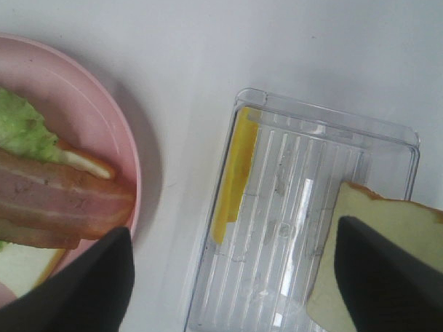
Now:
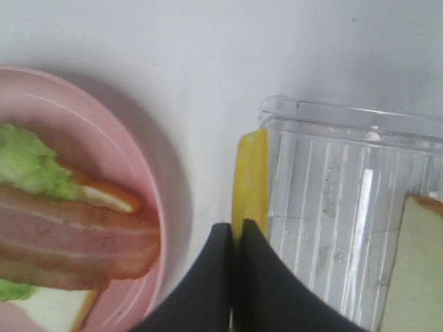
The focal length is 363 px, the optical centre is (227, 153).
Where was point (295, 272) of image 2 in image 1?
[246, 242]
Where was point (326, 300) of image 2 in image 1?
[270, 266]
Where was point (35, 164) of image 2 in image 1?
[21, 127]
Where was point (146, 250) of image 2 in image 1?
[120, 213]
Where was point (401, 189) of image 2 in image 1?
[338, 176]
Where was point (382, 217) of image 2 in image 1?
[321, 198]
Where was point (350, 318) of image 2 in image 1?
[289, 281]
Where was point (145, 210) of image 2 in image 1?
[119, 179]
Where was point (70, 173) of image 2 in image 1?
[56, 138]
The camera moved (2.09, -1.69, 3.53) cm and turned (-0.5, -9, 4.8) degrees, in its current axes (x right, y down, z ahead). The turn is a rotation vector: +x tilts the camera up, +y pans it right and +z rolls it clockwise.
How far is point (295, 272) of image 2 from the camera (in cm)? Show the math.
Same point in image 1: (246, 242)
Lens distortion: small
Corrected for the turn = (246, 242) rotated by (0.5, 9, -4.8) degrees = (311, 236)
Parallax in y = 236 - 272 = -36 px
Pixels from centre = 236 - 153 = 83 px
Depth = (focal length * move down - pixels from centre * move ahead) / parallax = (363 * (-1.69) - 83 * 3.53) / (-36) = (-613.47 - 292.99) / (-36) = -906.46 / (-36) = 25.2 cm
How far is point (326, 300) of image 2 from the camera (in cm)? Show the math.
Same point in image 1: (270, 266)
Lens distortion: small
Corrected for the turn = (270, 266) rotated by (0.5, 9, -4.8) degrees = (339, 260)
Parallax in y = 260 - 300 = -40 px
Pixels from centre = 260 - 153 = 107 px
Depth = (focal length * move down - pixels from centre * move ahead) / parallax = (363 * (-1.69) - 107 * 3.53) / (-40) = (-613.47 - 377.71) / (-40) = -991.18 / (-40) = 24.8 cm
